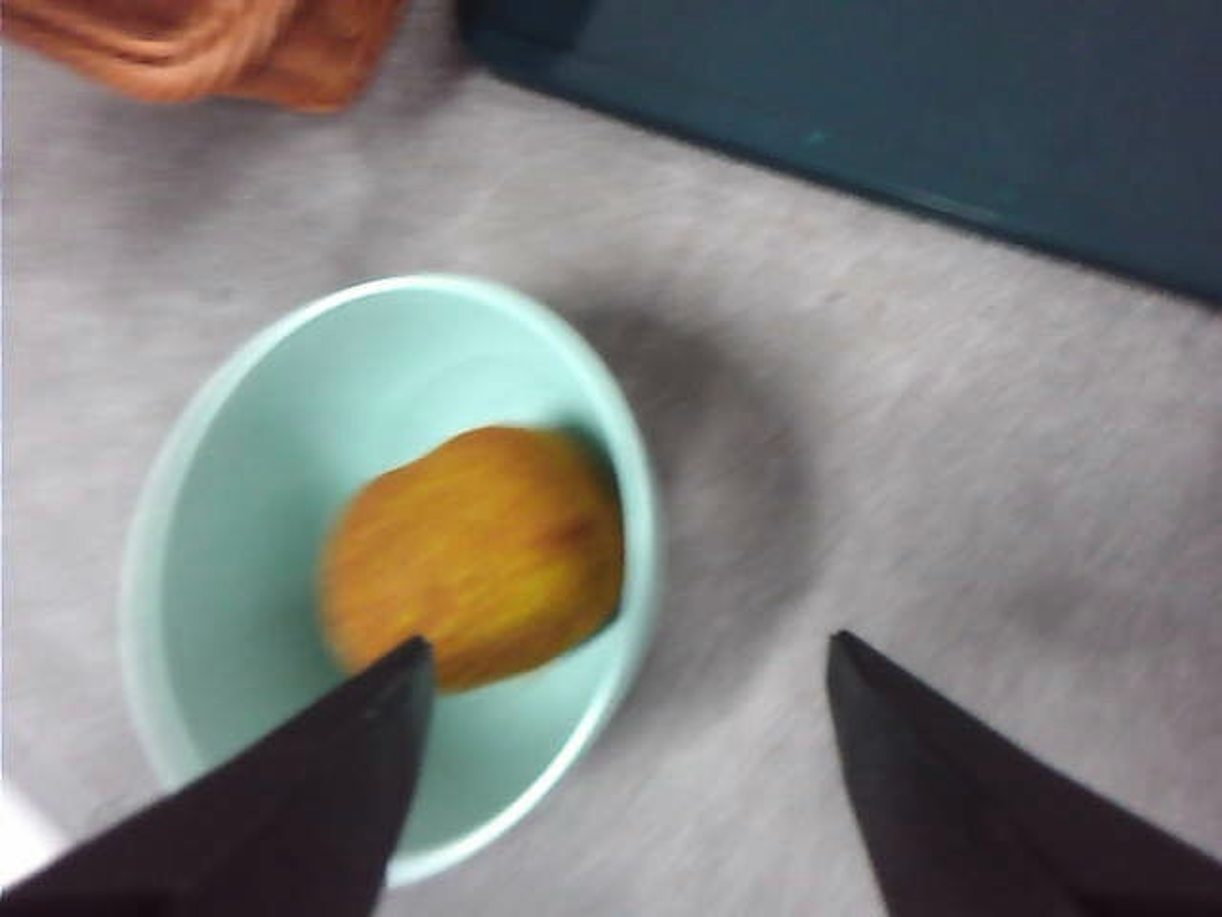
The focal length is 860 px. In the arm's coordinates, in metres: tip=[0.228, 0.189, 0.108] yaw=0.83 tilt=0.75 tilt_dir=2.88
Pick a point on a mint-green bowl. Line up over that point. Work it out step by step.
Mint-green bowl: pixel (388, 367)
Where the gripper would land: (771, 678)
Gap right in the image ≈ -0.084 m
Gap up in the image ≈ 0.074 m
Image right, in the arm's axes = (cos(yaw), sin(yaw)) = (cos(0.83), sin(0.83)) = (0.675, 0.738)
Image up, in the arm's axes = (-sin(yaw), cos(yaw)) = (-0.738, 0.675)
Move = gap right × image right + gap up × image up = -0.084 × (0.675, 0.738) + 0.074 × (-0.738, 0.675) = (-0.111, -0.012) m
Target = tip + move = (0.228, 0.189) + (-0.111, -0.012) = (0.117, 0.177) m
Length of the move = √((-0.111)² + (-0.012)²) = 0.112 m
Lined up before the move (within 0.02 m)? 0.112 ≥ 0.02, so no
